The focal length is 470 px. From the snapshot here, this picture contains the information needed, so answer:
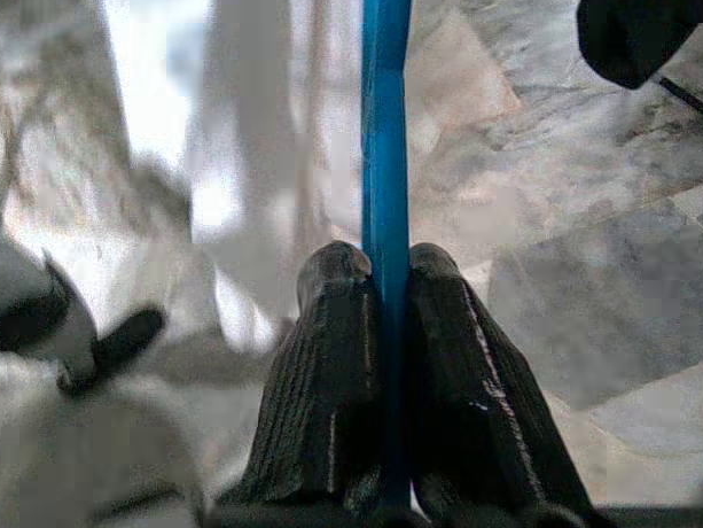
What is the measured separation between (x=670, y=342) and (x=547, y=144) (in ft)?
1.441

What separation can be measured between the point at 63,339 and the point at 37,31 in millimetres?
873

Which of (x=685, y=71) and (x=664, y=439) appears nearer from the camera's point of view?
(x=664, y=439)

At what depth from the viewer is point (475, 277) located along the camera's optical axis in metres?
0.840

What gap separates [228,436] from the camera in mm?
714

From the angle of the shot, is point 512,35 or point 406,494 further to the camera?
point 512,35

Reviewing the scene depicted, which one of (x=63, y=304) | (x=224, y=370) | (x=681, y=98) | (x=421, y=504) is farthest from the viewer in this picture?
(x=681, y=98)

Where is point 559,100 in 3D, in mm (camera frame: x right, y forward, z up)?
(452, 1001, 356)

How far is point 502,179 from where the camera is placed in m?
0.919

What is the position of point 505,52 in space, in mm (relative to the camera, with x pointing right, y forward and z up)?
(351, 1047, 483)

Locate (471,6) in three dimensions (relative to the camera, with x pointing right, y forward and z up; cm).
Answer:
(28.9, 109.9, 61.8)

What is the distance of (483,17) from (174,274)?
0.907 meters

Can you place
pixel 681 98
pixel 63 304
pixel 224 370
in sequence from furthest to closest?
pixel 681 98 > pixel 224 370 > pixel 63 304

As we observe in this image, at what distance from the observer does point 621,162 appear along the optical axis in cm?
94.8

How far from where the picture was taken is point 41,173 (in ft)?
2.897

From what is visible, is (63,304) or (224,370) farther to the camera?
(224,370)

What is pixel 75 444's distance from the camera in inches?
27.67

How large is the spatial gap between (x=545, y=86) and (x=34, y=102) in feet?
3.554

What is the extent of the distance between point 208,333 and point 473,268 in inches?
18.82

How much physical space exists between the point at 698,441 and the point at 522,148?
0.599 meters

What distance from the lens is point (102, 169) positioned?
2.917ft

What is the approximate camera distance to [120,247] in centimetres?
82.8

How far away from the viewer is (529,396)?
0.202 ft
